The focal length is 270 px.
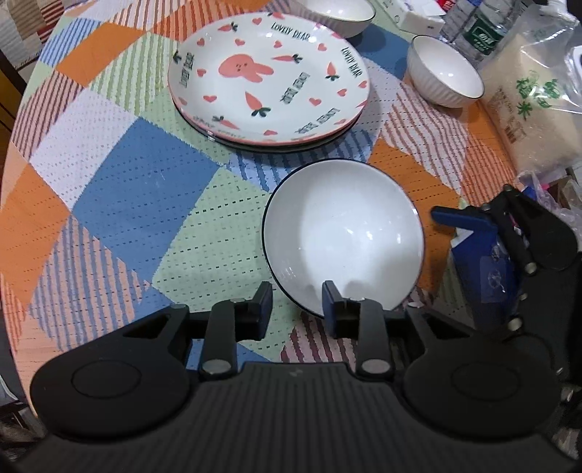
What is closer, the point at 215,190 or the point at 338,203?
the point at 338,203

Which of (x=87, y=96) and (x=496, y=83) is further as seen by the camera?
(x=496, y=83)

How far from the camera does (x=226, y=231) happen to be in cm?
22.8

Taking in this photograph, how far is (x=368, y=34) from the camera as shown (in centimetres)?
34.3

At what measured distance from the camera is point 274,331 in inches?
8.35

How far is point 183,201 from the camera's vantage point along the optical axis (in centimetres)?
22.9

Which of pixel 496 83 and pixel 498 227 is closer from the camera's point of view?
pixel 498 227

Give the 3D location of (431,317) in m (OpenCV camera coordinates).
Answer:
(0.050, 0.034, 0.087)

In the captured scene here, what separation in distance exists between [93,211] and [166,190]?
8.1 centimetres

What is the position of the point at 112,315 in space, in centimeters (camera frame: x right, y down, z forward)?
(-15.9, 8.0, 19.0)

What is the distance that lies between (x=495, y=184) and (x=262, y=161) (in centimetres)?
31.6

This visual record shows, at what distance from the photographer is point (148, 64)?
26.5cm

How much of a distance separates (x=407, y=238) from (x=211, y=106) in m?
0.206

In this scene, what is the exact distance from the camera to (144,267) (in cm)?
20.7

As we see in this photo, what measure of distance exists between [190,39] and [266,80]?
3.91 inches

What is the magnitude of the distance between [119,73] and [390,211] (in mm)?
355

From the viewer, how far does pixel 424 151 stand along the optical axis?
0.288 meters

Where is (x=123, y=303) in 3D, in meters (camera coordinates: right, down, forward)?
(-0.148, 0.069, 0.195)

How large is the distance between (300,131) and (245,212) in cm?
8.6

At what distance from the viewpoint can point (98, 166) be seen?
0.728 ft

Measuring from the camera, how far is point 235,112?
23.5 centimetres

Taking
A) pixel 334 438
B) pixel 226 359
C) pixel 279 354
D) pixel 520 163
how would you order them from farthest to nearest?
pixel 520 163, pixel 279 354, pixel 226 359, pixel 334 438

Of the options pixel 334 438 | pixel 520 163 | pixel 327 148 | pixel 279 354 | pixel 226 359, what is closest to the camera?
pixel 334 438
